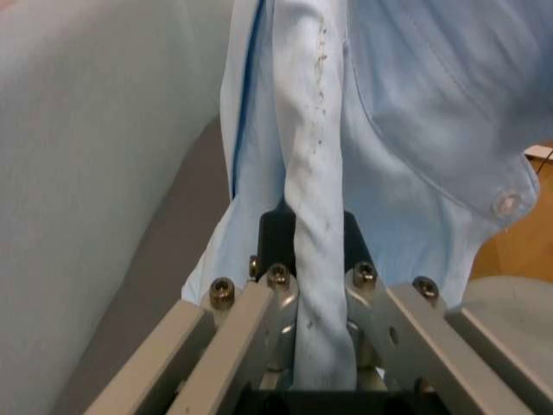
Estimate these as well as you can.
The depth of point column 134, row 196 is 64 cm.
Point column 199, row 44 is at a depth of 76 cm.
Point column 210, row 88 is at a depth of 84 cm.
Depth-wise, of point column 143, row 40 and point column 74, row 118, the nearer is point column 74, row 118.
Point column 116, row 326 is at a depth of 58 cm.
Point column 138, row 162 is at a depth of 64 cm.
